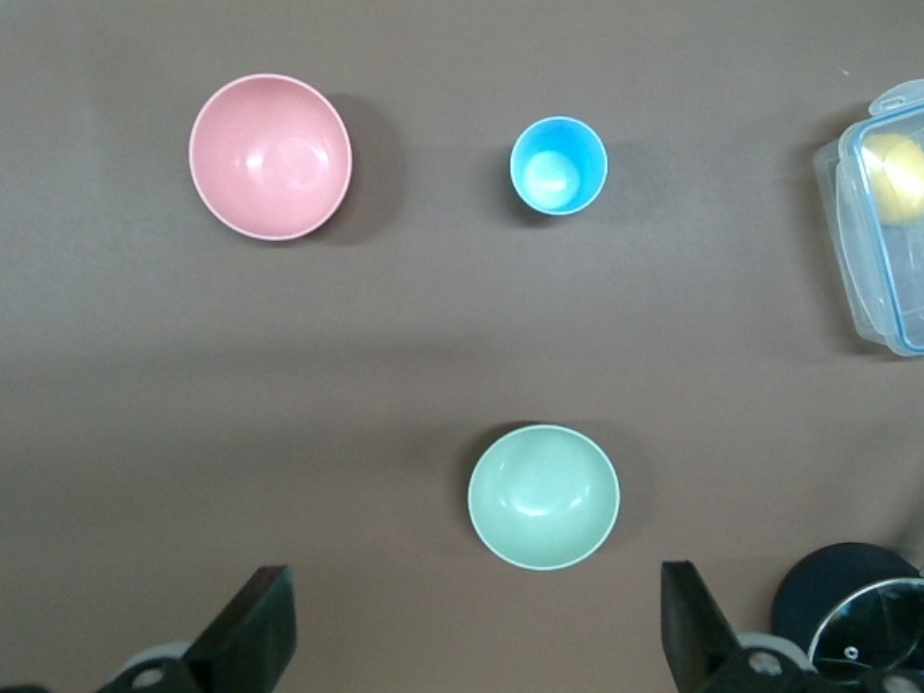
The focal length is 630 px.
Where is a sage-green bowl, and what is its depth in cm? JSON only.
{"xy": [543, 496], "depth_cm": 60.5}
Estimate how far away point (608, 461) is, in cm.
58.0
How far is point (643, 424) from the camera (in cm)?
60.4
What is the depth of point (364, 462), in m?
0.605
